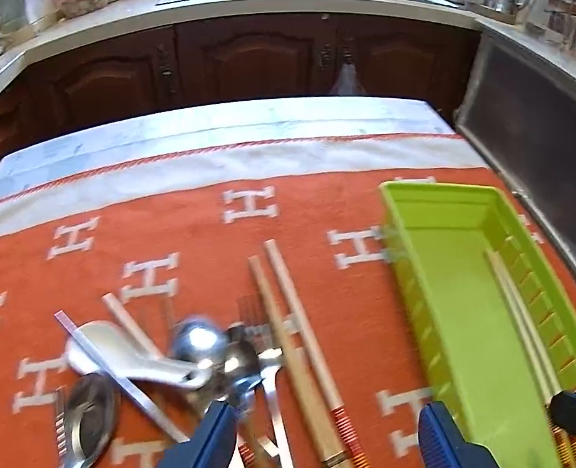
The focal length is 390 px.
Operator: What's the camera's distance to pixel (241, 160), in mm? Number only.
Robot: 411
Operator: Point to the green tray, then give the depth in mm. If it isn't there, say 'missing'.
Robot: (456, 289), 285 millimeters
